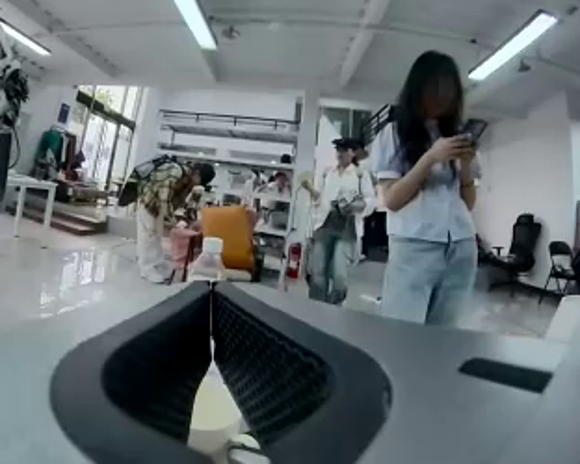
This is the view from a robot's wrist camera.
Let me check the distance from pixel (342, 69) to pixel (380, 15). Report lengths in metres.
Answer: 1.33 m
Let me check the distance from pixel (131, 238) to pixel (34, 60). Report lengths in metres.
Answer: 3.66 m
Let me check the distance from pixel (116, 175) to pixel (65, 30). Report lengths in metres.
Answer: 2.81 m
Is pixel (65, 30) farther from the camera than pixel (116, 175)? Write 1 for yes and 0 for no.
Answer: 0
How far from the camera would you say pixel (421, 205) is in metres?
Answer: 1.05 m
Identify the one closer to the camera: pixel (342, 69) or pixel (131, 238).
Answer: pixel (342, 69)
